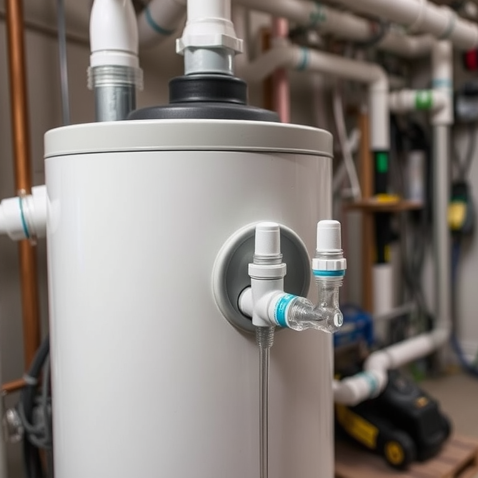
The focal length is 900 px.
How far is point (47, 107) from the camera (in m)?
2.423
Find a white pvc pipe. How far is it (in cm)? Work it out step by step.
Location: (443, 178)
Opposite edges: (443, 42), (443, 325)
Size in pixels = 325 − 42 = 283 px
Actual size ≈ 104.8 cm
Depth = focal length × actual size ÷ size in pixels = 900 × 104.8 ÷ 283 = 333.3 cm
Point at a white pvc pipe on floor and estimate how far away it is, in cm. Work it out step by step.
Location: (384, 364)
Opposite edges: (333, 400), (447, 328)
Size in pixels = √((447 − 333)² + (400 − 328)²) = 135 px
Actual size ≈ 41.9 cm
Depth = focal length × actual size ÷ size in pixels = 900 × 41.9 ÷ 135 = 279.3 cm
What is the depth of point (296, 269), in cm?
192.6
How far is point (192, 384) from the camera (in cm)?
187.2
